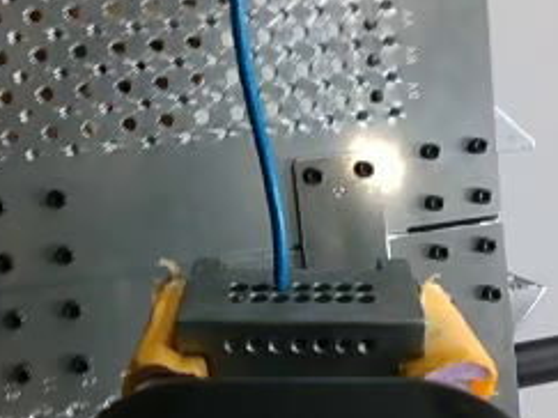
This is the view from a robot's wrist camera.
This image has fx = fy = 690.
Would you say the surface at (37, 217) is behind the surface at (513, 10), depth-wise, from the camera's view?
no
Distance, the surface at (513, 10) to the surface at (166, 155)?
about 23.1 centimeters
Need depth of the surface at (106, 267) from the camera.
about 37.7 centimeters
